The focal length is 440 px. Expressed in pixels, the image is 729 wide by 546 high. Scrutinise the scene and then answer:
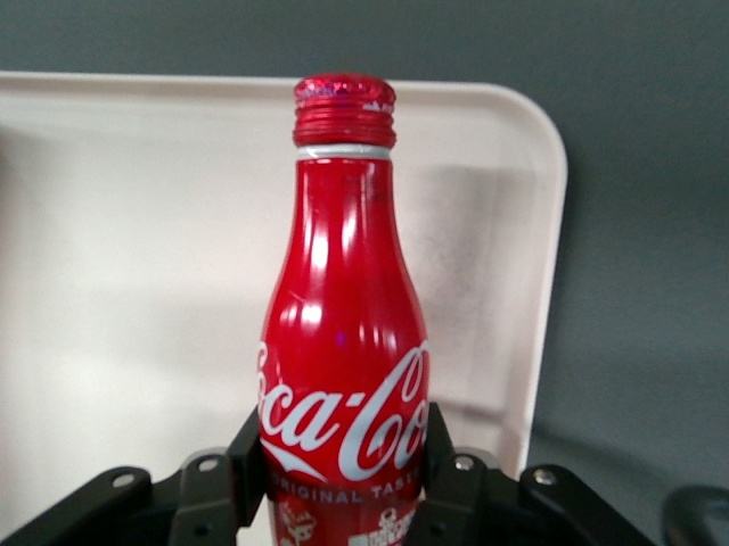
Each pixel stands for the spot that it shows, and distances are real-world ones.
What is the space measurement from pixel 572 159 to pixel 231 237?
15.5 cm

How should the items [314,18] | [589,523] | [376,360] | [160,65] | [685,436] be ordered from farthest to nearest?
[160,65]
[314,18]
[685,436]
[376,360]
[589,523]

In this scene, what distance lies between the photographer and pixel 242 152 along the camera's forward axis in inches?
8.34

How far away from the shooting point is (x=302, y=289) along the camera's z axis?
11.0cm

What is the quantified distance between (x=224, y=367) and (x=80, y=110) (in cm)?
16.3

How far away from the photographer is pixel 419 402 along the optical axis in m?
0.12

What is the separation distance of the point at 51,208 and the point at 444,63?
0.718ft

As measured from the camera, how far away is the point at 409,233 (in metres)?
0.19

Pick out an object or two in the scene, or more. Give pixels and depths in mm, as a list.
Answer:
- tray (137,284): 223 mm
- bottle (342,340): 106 mm

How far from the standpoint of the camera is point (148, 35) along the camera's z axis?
0.751 feet

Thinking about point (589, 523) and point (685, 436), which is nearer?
point (589, 523)

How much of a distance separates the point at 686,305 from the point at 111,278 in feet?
0.86

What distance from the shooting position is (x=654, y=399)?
0.16 meters

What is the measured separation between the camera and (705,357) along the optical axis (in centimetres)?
16.1

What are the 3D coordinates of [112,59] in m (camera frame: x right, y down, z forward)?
(-0.138, -0.115, 0.234)

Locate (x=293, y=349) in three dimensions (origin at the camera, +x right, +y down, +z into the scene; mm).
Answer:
(-19, 19, 108)

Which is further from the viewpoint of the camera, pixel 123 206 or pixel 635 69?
pixel 123 206

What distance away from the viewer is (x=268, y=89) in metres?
0.20
